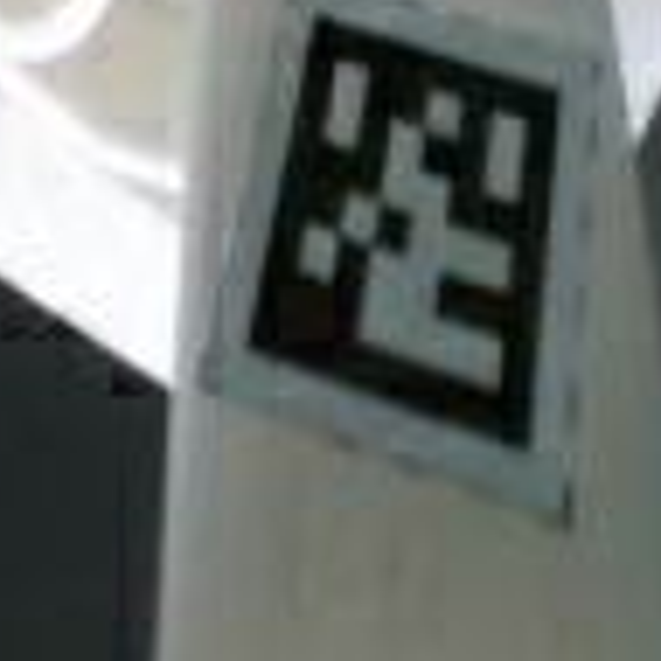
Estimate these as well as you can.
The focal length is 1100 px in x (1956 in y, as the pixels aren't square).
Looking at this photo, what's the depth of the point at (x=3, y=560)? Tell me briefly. Around 25cm.
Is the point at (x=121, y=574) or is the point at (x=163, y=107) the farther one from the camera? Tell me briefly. Looks like the point at (x=121, y=574).
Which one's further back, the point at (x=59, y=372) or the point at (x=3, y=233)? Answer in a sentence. The point at (x=59, y=372) is further away.
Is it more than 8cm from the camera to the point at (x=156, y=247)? Yes
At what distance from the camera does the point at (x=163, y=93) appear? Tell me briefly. 17cm, roughly.
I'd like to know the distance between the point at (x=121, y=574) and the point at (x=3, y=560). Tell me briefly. Around 3cm.
